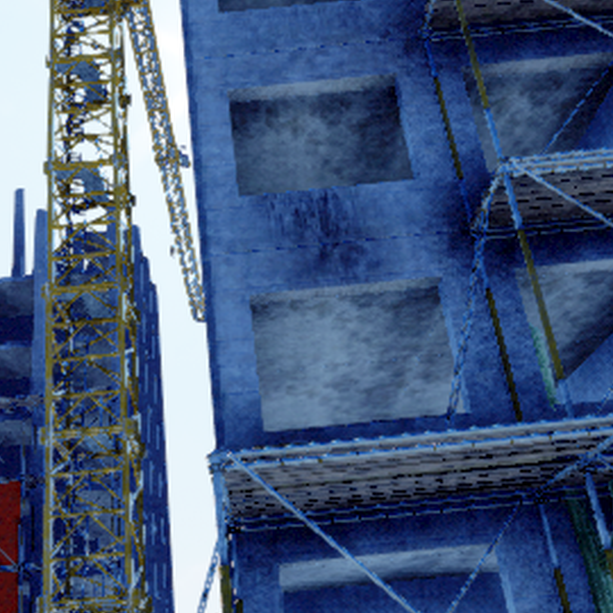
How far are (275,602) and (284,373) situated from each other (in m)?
6.60

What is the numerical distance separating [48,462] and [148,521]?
69.2 feet

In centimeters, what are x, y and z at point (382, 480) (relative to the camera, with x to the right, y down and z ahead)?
(83, 199, 811)

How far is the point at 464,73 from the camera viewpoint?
529 inches

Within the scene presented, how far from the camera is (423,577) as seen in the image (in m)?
16.5

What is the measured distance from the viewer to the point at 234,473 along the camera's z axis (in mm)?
7175

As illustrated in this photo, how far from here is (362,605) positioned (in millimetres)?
16365

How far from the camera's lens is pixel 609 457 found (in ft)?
27.0

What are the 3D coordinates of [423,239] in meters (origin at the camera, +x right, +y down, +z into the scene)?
(1.74, -0.95, 11.59)

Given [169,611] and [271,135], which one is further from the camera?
[169,611]

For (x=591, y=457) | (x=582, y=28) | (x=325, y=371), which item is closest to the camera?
(x=591, y=457)

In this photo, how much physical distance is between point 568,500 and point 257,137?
8896mm

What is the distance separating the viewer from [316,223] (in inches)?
459

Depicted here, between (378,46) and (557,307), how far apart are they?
5.69m

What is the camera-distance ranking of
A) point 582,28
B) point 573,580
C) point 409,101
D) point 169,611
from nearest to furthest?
point 573,580 < point 409,101 < point 582,28 < point 169,611

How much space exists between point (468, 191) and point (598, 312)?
4.21m

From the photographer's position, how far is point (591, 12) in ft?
45.8

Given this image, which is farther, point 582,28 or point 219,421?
point 582,28

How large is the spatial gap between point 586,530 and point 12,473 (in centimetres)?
3454

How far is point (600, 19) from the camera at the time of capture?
1361 centimetres

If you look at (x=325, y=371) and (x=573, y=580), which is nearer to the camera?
(x=573, y=580)

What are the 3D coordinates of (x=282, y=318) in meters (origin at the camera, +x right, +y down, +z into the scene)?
(-0.47, 0.29, 12.88)

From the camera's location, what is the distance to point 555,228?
11781mm
